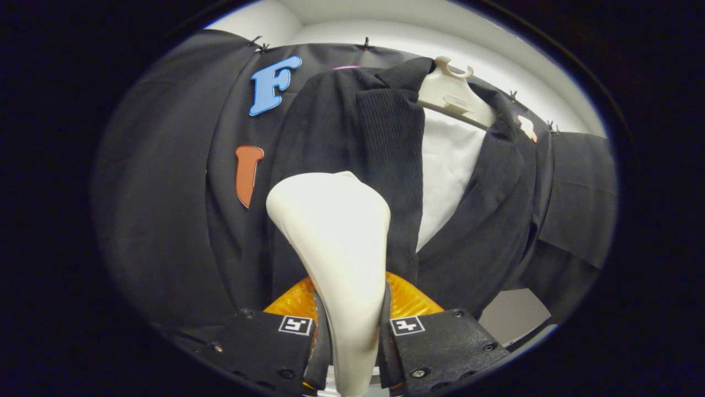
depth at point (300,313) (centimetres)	7.4
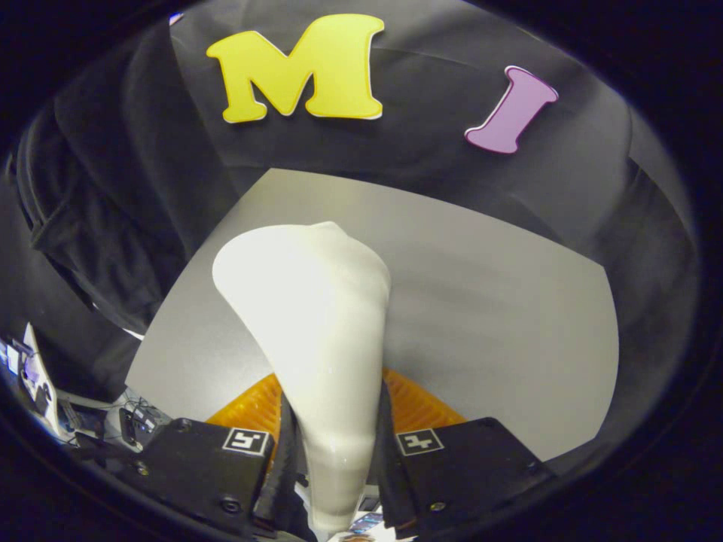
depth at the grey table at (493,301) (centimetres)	17.6
